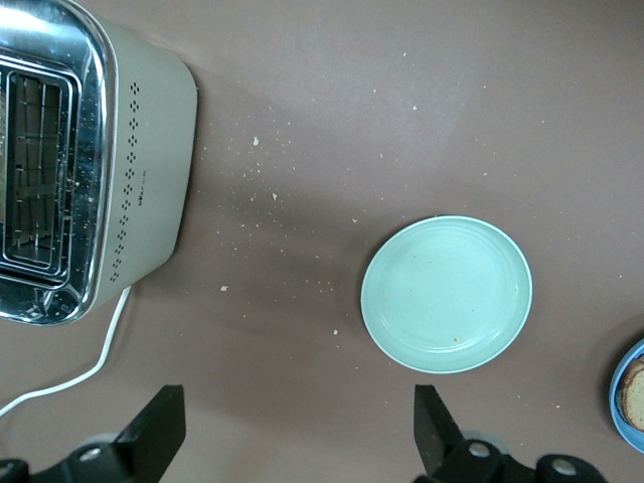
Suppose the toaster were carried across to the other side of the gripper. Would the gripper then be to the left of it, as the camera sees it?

yes

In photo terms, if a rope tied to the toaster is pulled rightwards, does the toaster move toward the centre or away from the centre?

toward the centre

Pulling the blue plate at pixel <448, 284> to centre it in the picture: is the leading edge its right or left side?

left

